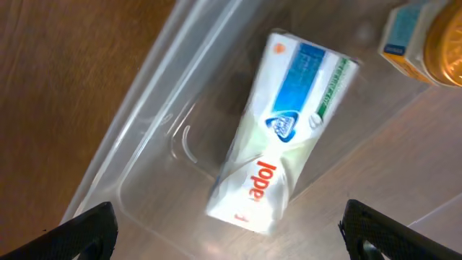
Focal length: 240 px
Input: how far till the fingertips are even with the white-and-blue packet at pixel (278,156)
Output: 4.4 centimeters.
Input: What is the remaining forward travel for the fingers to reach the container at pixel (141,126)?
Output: 10.0 centimeters.
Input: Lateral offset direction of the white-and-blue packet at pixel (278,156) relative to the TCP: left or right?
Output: Right.
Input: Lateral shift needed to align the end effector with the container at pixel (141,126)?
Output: Left 7.2 centimeters.
